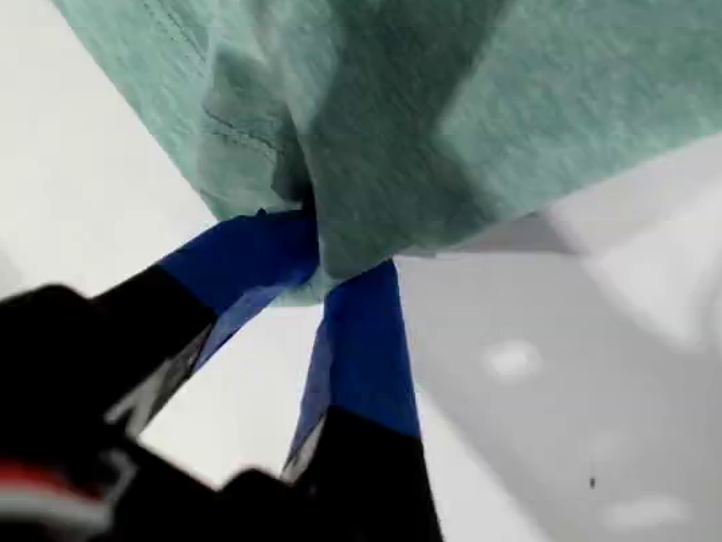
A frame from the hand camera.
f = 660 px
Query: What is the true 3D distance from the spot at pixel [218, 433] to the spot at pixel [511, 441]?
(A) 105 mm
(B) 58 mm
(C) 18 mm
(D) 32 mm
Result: A
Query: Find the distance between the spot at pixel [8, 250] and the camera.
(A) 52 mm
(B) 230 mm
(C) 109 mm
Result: B
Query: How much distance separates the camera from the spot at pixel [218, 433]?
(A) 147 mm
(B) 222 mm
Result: B
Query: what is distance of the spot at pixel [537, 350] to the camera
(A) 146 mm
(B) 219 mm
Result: A
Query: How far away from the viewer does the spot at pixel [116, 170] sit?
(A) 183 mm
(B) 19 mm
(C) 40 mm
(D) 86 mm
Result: A
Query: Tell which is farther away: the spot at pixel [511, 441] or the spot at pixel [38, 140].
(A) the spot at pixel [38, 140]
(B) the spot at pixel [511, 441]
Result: A
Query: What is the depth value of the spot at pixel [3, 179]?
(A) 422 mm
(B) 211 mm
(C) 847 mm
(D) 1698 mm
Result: B
